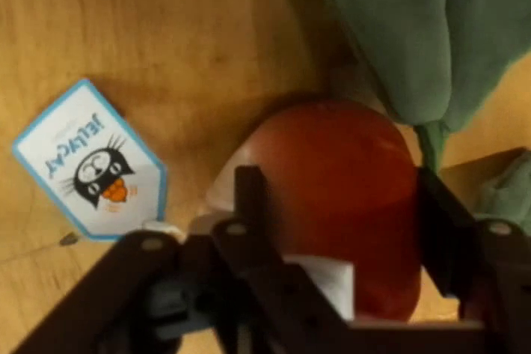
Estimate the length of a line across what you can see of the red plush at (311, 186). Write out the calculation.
Physical size ≈ 5.9 cm
Opposite edges: (241, 145), (418, 248)
Size in pixels = √((418 - 241)² + (248 - 145)²) = 205 px
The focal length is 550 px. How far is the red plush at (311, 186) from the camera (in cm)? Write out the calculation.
Distance from the camera = focal length × physical size / size in pixels = 550 × 5.9 / 205 = 15.8 cm
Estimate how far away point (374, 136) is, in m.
0.16
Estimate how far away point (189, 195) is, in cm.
20.0
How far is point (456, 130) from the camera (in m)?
0.20
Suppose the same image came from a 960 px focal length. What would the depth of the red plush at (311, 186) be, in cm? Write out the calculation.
Distance from the camera = focal length × physical size / size in pixels = 960 × 5.9 / 205 = 27.6 cm
